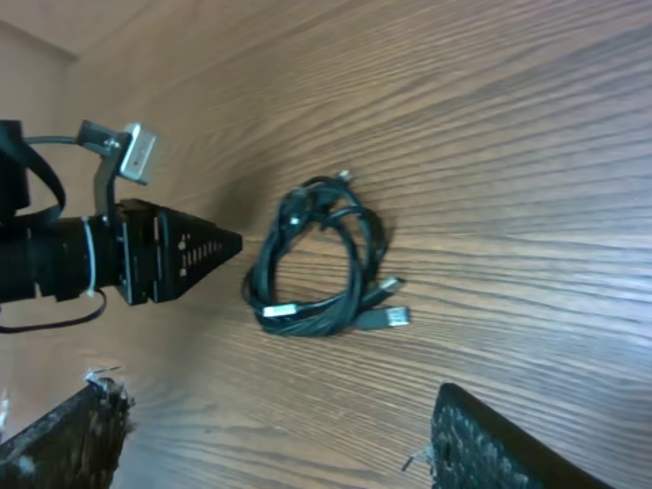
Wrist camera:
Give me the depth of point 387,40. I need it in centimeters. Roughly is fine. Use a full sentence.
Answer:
The camera is separated from point 387,40 by 36 cm.
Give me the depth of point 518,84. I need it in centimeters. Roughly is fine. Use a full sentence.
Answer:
The camera is separated from point 518,84 by 29 cm.
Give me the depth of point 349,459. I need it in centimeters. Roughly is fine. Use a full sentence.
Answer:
The camera is separated from point 349,459 by 32 cm.
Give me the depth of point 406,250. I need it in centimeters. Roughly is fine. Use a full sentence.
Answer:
The camera is separated from point 406,250 by 32 cm.
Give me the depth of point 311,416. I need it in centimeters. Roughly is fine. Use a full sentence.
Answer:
The camera is separated from point 311,416 by 34 cm.
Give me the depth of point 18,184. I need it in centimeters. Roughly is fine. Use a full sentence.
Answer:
The camera is separated from point 18,184 by 27 cm.
